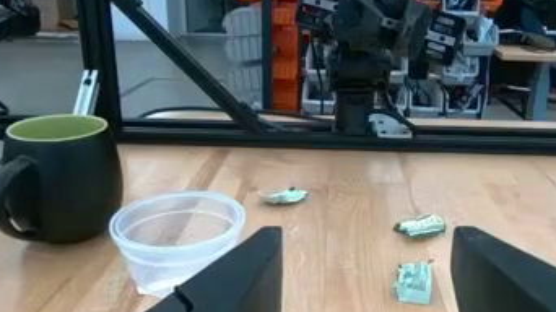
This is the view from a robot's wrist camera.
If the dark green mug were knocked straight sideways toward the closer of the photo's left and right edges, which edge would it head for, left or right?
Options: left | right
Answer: left
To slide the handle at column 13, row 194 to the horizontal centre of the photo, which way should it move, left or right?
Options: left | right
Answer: right
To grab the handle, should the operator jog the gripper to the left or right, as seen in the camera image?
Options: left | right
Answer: left
